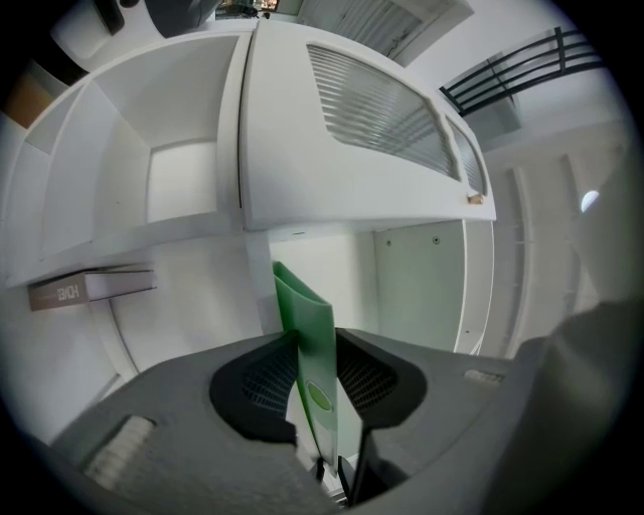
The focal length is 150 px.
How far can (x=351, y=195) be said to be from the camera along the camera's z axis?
101 mm

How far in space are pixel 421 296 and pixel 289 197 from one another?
353 mm

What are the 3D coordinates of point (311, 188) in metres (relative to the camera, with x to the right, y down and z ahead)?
(-0.006, -0.042, 0.090)

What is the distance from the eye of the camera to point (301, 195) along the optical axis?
0.288 feet

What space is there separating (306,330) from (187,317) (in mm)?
334

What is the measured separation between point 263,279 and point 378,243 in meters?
0.378

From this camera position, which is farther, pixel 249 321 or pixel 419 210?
pixel 249 321

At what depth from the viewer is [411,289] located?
33.0cm

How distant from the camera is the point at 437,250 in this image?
258 millimetres

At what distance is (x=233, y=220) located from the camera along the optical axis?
87 mm

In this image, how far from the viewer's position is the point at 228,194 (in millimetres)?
85

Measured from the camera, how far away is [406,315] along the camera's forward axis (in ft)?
1.148

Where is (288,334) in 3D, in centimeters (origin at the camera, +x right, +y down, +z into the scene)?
(-2.3, 5.5, 9.8)

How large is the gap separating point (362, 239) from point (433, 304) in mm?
239

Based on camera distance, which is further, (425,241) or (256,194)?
(425,241)

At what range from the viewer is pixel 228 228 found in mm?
86

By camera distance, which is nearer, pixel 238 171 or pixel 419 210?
pixel 238 171

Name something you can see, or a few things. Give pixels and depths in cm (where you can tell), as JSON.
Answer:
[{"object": "board", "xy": [304, 327], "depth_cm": 10.1}, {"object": "flat box", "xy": [92, 287]}]
